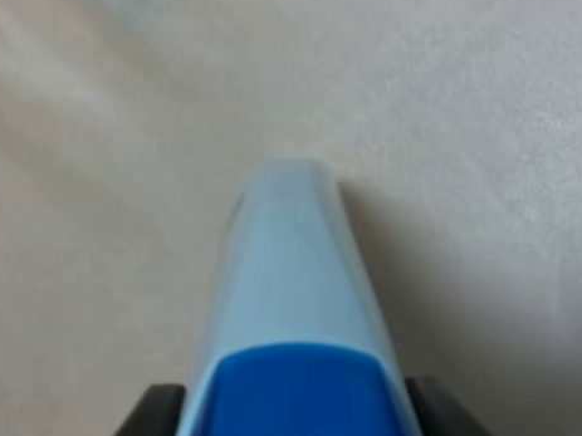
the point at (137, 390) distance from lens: 26.9 centimeters
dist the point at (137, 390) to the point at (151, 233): 6.0 centimeters
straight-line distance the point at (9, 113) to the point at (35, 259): 4.9 centimeters
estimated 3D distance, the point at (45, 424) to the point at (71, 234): 7.6 centimeters
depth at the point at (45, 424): 27.7 centimeters
